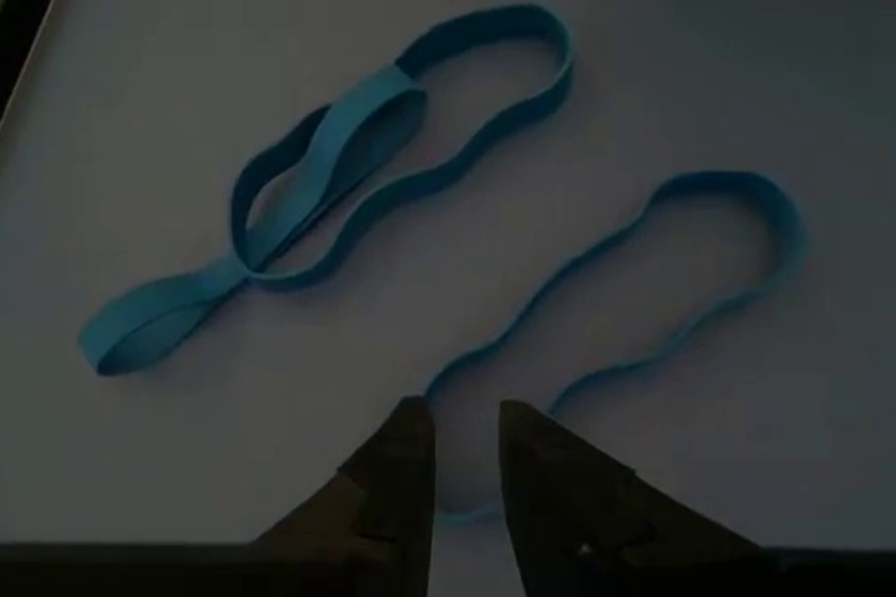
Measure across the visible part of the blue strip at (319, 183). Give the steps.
Real size ≈ 4.9 cm
Endpoints: (285, 136), (357, 237)
Size in the image = √((357 - 285)² + (237 - 136)²) = 124 px
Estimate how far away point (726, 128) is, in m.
0.206
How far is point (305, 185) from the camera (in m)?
0.219
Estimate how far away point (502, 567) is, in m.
0.181
